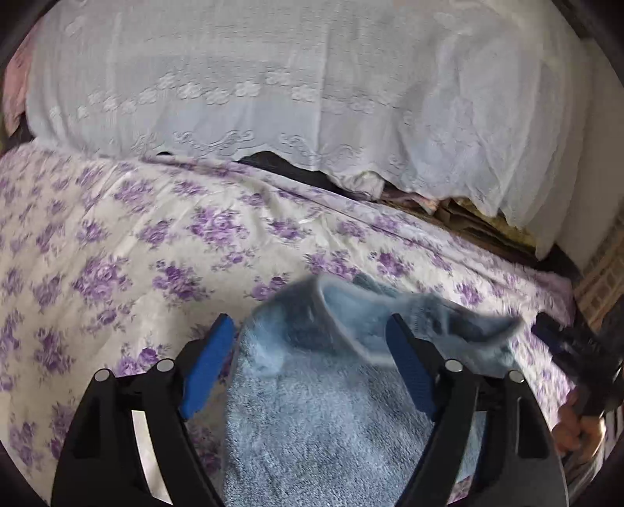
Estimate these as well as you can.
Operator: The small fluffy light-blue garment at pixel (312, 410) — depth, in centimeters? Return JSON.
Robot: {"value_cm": 13.9}
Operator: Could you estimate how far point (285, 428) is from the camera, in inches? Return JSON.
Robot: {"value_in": 4.9}
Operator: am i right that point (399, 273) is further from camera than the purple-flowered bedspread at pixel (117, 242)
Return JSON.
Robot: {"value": true}
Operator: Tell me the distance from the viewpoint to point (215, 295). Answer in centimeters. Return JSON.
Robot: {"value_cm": 22.6}
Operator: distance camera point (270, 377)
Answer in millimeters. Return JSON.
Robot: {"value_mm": 148}
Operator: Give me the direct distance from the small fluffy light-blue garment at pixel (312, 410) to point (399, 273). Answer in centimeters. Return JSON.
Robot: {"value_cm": 23.6}
